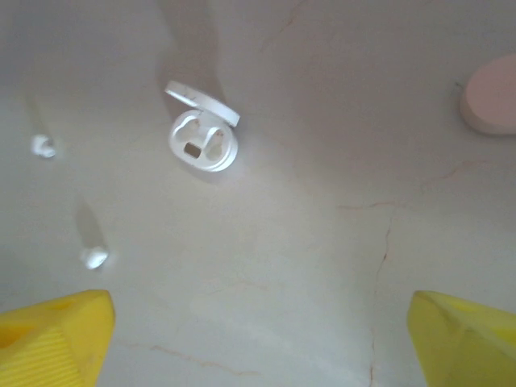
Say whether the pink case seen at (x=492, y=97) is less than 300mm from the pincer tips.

Yes

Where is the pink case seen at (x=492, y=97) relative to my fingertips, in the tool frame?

126mm to the right, 43mm up and 108mm forward

